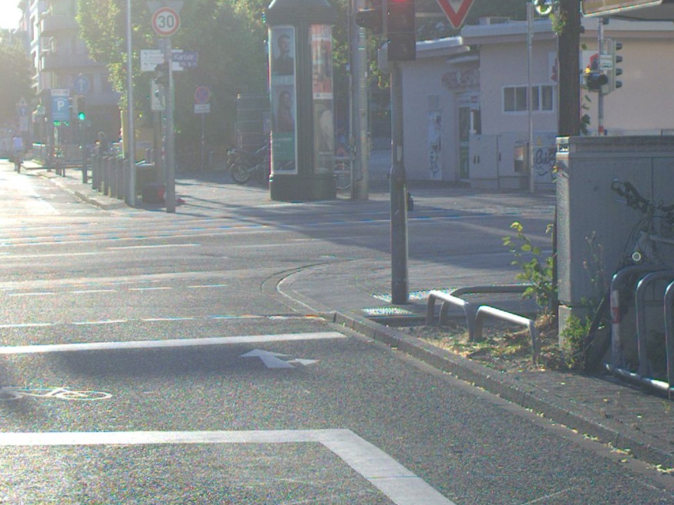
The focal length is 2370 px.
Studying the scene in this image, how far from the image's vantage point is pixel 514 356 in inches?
652

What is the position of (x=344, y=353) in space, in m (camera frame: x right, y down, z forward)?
(0.06, 0.75, 17.74)

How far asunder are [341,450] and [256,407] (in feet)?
6.66

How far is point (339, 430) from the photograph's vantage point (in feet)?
42.5

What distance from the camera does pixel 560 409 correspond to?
1374 cm

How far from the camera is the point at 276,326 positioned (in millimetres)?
20136

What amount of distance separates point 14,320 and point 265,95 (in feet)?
176

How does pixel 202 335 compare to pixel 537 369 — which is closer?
pixel 537 369

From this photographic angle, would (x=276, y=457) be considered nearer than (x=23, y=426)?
Yes

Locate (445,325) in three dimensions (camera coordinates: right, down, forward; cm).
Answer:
(92, 61, 2009)

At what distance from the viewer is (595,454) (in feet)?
39.5

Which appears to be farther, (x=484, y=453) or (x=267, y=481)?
(x=484, y=453)

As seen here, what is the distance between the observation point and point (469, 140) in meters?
67.5

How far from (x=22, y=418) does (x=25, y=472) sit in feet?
7.07

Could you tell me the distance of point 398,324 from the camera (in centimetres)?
1998

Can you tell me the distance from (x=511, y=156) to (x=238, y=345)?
4027 cm

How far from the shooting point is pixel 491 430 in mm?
12990

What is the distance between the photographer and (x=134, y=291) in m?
24.6

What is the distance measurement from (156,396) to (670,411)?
10.9 feet

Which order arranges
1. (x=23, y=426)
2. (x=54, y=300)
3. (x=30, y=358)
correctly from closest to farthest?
(x=23, y=426) → (x=30, y=358) → (x=54, y=300)

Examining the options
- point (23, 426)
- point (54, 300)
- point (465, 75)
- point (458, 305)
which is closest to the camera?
point (23, 426)

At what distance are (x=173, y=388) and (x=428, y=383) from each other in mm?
1689

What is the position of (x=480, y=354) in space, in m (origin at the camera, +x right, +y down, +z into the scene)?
(1.02, 0.72, 16.87)
